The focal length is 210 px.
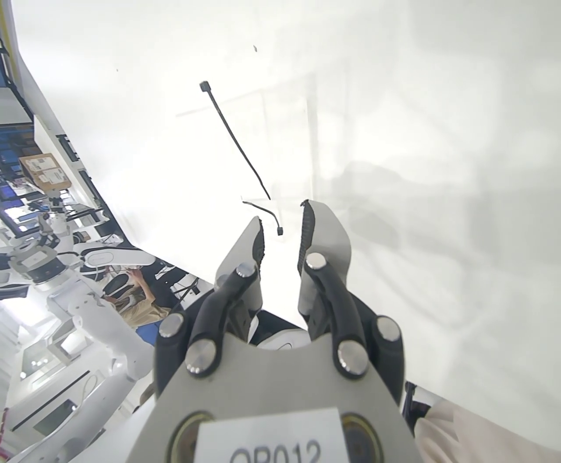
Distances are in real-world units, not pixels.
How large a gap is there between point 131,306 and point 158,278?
1.209 feet

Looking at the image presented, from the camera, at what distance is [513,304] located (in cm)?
11.4

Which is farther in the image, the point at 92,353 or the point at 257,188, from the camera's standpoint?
the point at 92,353

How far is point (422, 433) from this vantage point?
584 mm

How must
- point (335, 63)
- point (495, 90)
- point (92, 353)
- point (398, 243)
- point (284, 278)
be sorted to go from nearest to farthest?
1. point (495, 90)
2. point (335, 63)
3. point (398, 243)
4. point (284, 278)
5. point (92, 353)

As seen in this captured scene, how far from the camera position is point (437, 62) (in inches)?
3.57

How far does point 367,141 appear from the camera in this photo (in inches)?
4.81

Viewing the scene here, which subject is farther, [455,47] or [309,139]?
[309,139]

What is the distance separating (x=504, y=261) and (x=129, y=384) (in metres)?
0.97

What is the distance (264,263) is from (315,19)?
0.22 meters

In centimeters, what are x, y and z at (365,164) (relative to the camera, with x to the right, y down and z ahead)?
(5.4, -3.7, 12.9)

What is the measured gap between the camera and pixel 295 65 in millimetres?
127

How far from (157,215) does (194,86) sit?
1.025 ft

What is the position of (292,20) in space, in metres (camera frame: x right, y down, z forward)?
(0.005, -0.119, 0.117)

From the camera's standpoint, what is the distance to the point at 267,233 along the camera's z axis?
0.22m

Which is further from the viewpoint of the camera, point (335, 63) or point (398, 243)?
point (398, 243)

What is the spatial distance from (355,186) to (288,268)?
123mm

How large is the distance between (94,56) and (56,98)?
1.169ft

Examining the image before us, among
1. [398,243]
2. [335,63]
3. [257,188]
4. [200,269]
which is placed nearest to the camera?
[335,63]

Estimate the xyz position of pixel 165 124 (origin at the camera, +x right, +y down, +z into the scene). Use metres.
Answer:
(-0.146, -0.120, 0.244)

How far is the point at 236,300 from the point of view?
7.4 centimetres

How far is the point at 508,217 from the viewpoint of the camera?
100mm

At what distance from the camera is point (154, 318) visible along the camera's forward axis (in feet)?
6.78
